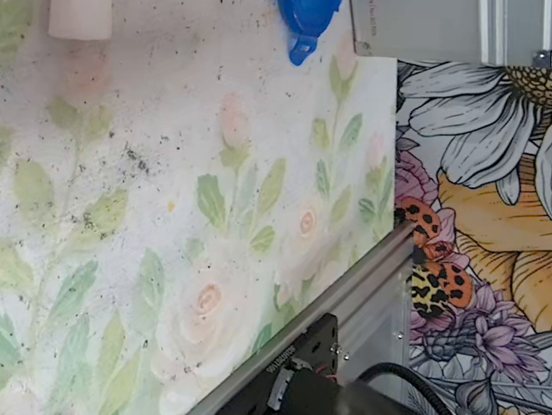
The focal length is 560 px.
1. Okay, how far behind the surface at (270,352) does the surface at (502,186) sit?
0.193 metres
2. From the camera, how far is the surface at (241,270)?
0.509 metres
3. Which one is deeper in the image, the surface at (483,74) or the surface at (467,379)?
the surface at (467,379)
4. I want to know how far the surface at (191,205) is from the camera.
0.432 metres
